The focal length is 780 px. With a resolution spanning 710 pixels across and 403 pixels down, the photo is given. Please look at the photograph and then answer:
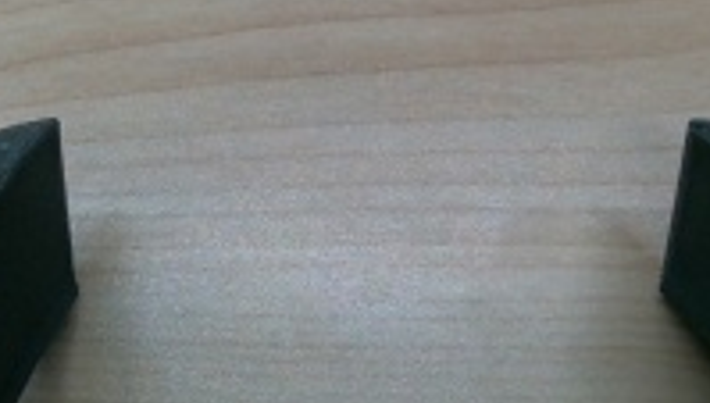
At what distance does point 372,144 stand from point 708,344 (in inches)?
1.93

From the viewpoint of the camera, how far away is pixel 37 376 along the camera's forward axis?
0.097 meters

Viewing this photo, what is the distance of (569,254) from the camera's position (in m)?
0.108

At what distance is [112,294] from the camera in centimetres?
10.1

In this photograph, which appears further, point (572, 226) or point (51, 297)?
point (572, 226)

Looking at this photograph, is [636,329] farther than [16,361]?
Yes

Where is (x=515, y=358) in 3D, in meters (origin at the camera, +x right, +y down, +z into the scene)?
(0.020, 0.020, 0.102)

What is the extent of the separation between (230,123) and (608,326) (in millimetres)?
58

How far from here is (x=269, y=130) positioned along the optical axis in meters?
0.112

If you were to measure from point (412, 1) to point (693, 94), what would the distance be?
0.045 metres

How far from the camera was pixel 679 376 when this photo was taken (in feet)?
0.335

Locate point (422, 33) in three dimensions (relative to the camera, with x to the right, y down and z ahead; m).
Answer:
(0.010, -0.026, 0.120)

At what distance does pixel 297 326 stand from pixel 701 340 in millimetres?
52

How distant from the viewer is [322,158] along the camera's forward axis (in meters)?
0.111

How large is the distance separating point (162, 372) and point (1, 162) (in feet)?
0.115

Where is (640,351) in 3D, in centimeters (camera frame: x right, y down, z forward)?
(3.6, 1.9, 10.3)

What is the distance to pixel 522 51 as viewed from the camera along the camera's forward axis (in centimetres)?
12.0

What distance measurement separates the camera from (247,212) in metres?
0.107

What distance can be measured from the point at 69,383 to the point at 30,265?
0.024 meters

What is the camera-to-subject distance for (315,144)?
0.111 m

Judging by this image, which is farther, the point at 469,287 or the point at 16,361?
the point at 469,287
